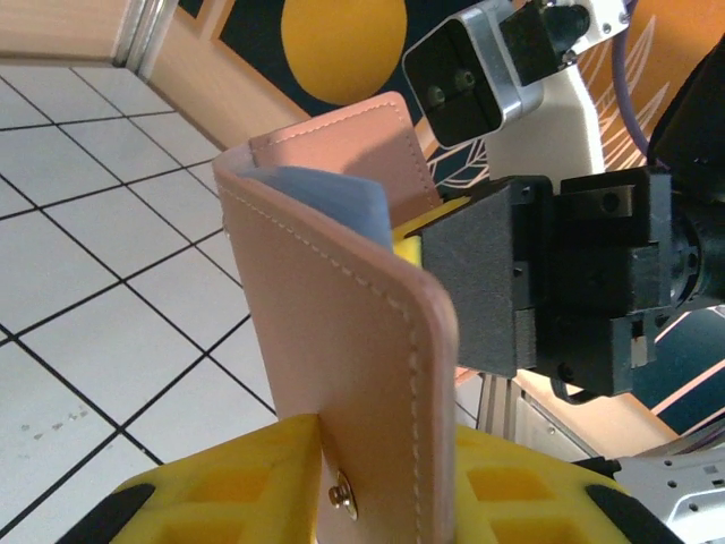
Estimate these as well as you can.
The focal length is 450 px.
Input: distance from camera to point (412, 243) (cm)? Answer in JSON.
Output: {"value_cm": 12.6}
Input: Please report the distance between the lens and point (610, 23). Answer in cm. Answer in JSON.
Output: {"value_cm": 15.4}
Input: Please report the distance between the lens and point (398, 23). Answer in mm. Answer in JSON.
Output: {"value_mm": 575}
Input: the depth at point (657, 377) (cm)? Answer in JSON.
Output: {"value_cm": 64.2}
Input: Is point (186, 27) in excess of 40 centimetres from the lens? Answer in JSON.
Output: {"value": true}
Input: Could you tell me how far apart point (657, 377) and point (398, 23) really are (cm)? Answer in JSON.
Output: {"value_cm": 61.2}
